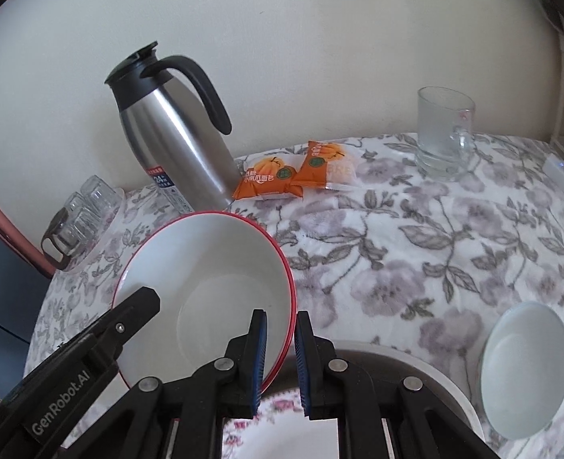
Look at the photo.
Estimate how far from the lens the spot at column 188, row 228 is. Answer in m.
0.151 metres from the camera.
How far does the camera sit from the spot at column 420, row 73? Answer in m.
I'd estimate 0.316 metres.
From where this photo was taken, how far away is the spot at column 92, row 277? Answer in m.
About 0.391 metres from the camera.
Between the spot at column 418, row 297 and the spot at column 130, row 174, how far is it? Answer in m.
About 0.652 metres.
Let me know whether the spot at column 418, row 297 is farther from the camera than 0.5 metres. True or false?
false
